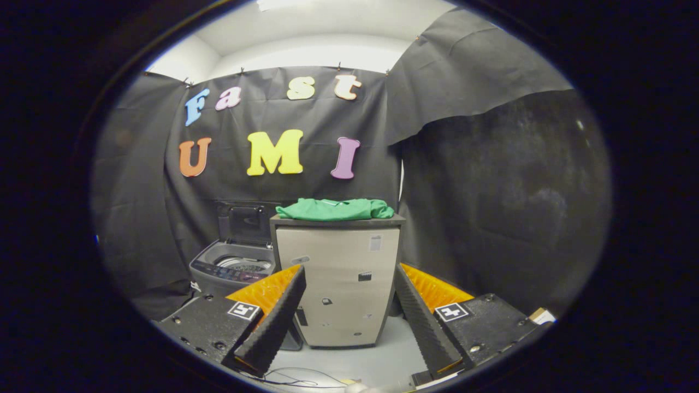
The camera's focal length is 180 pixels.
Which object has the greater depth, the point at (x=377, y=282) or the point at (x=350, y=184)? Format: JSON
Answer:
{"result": "point at (x=350, y=184)"}
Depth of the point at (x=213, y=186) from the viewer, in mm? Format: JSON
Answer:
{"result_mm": 908}
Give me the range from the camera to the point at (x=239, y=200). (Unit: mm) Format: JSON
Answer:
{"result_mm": 977}
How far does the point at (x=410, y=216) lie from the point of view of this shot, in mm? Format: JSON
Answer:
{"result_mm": 1017}
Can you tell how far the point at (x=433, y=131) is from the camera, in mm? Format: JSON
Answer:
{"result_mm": 714}
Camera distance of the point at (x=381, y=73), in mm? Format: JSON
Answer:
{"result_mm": 1033}
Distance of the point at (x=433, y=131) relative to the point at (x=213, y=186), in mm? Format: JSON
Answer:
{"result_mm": 1374}
